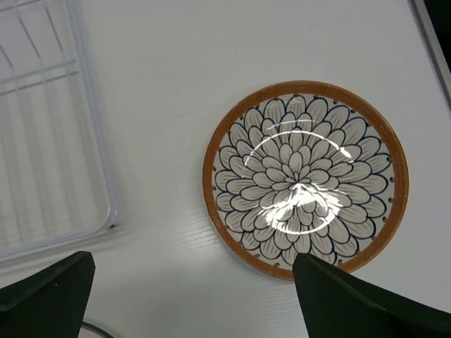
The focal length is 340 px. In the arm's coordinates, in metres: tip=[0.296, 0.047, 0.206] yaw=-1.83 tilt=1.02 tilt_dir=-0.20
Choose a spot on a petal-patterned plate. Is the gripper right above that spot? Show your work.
Petal-patterned plate: pixel (305, 172)
Going straight down, the gripper lands at: (212, 262)
Gap right in the image ≈ 0.104 m
Gap up in the image ≈ 0.097 m
Image right, in the arm's axes = (cos(yaw), sin(yaw)) = (cos(-1.83), sin(-1.83)) = (-0.256, -0.967)
Image up, in the arm's axes = (-sin(yaw), cos(yaw)) = (0.967, -0.256)
Move = gap right * image right + gap up * image up = 0.104 * (-0.256, -0.967) + 0.097 * (0.967, -0.256) = (0.067, -0.125) m
New position = tip + move = (0.296, 0.047) + (0.067, -0.125) = (0.363, -0.078) m
Distance to move = sqrt(0.067^2 + (-0.125)^2) = 0.142 m
Lined up (within 0.02 m)? 0.142 >= 0.02, so no
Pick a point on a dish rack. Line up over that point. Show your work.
Dish rack: pixel (14, 183)
Going straight down, the gripper lands at: (212, 262)
Gap right in the image ≈ -0.227 m
Gap up in the image ≈ 0.092 m
Image right, in the arm's axes = (cos(yaw), sin(yaw)) = (cos(-1.83), sin(-1.83)) = (-0.256, -0.967)
Image up, in the arm's axes = (-sin(yaw), cos(yaw)) = (0.967, -0.256)
Move = gap right * image right + gap up * image up = -0.227 * (-0.256, -0.967) + 0.092 * (0.967, -0.256) = (0.147, 0.196) m
New position = tip + move = (0.296, 0.047) + (0.147, 0.196) = (0.443, 0.243) m
Distance to move = sqrt(0.147^2 + 0.196^2) = 0.245 m
Lined up before moving (within 0.02 m)? 0.245 >= 0.02, so no
